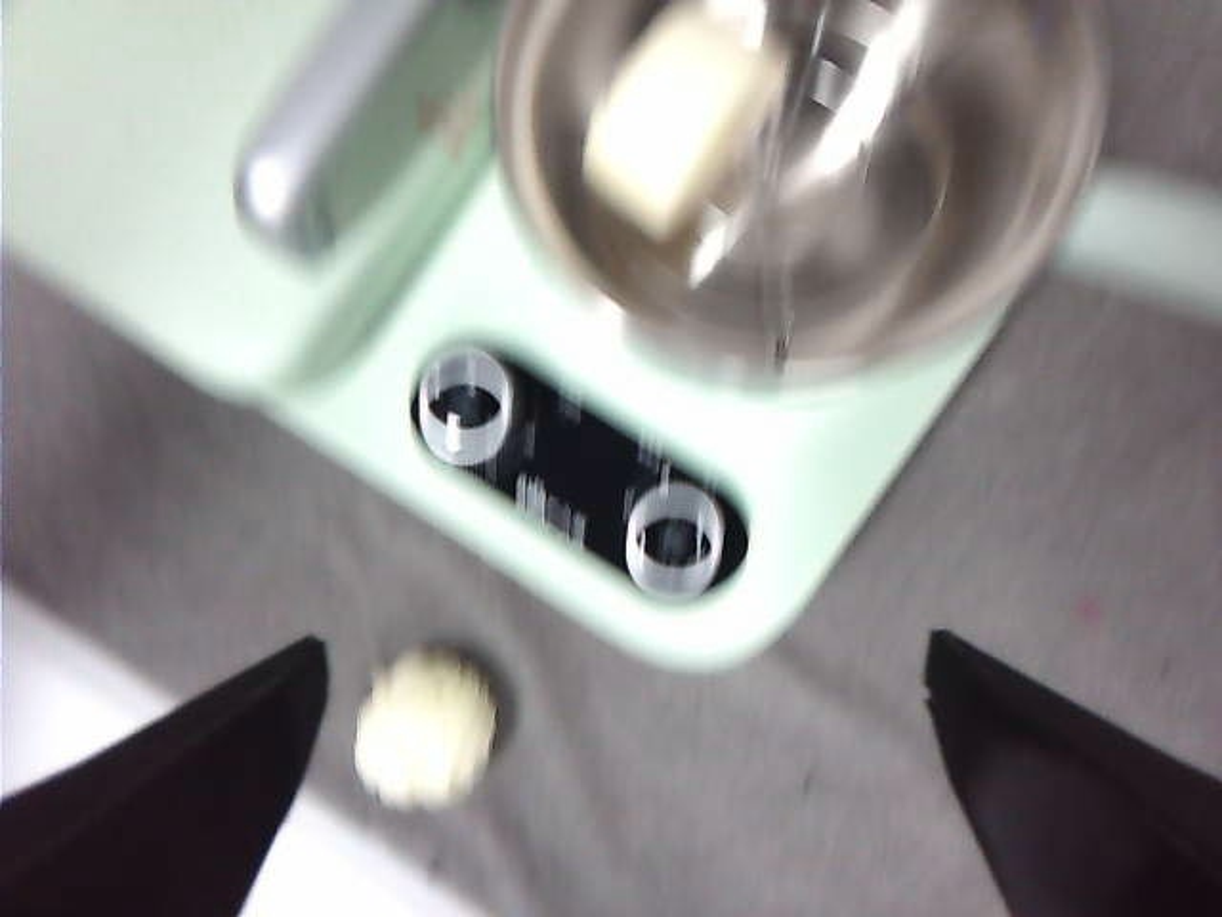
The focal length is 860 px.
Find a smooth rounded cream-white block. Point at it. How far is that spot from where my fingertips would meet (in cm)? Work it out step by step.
Where the fingertips would meet: at (633, 662), depth ≈ 12.3 cm
Smooth rounded cream-white block: at (690, 96), depth ≈ 23.5 cm
Ahead = object depth - fingertip depth = 23.5 - 12.3 = 11.2 cm
Right of the fingertips ≈ 1.6 cm
Down from the fingertips ≈ -12.7 cm
Total distance = √(ahead² + right² + down²) = √(11.2² + 1.6² + (-12.7)²) = 17.0 cm
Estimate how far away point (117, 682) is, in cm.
37.7
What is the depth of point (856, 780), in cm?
34.9
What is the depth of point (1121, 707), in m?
0.34
